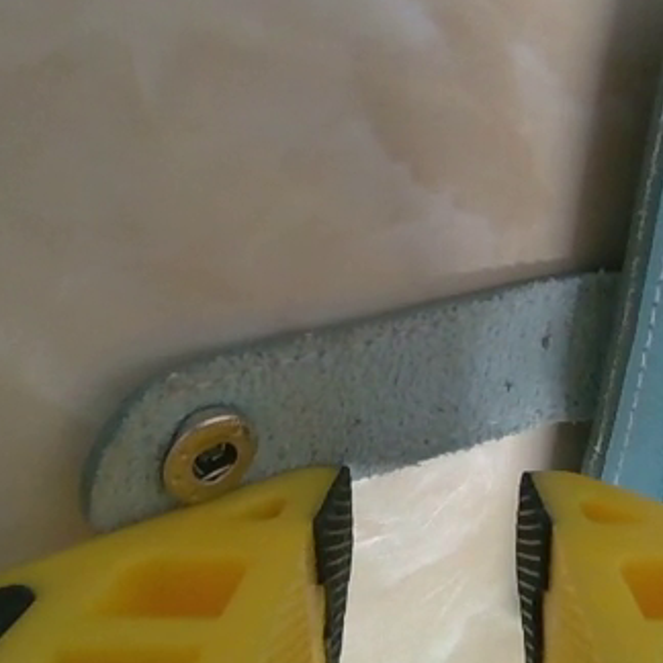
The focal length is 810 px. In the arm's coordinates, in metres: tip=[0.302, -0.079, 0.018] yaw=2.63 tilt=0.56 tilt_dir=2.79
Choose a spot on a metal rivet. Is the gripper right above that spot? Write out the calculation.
Metal rivet: at (211, 451)
Spot straight below the gripper: (407, 475)
Gap right in the image ≈ -0.023 m
Gap up in the image ≈ 0.013 m
Image right, in the arm's axes = (cos(yaw), sin(yaw)) = (cos(2.63), sin(2.63)) = (-0.872, 0.490)
Image up, in the arm's axes = (-sin(yaw), cos(yaw)) = (-0.490, -0.872)
Move = gap right × image right + gap up × image up = -0.023 × (-0.872, 0.490) + 0.013 × (-0.490, -0.872) = (0.014, -0.023) m
Goal = tip + move = (0.302, -0.079) + (0.014, -0.023) = (0.316, -0.102) m
Length of the move = √(0.014² + (-0.023)²) = 0.027 m
Lined up (within 0.02 m)? 0.027 ≥ 0.02, so no
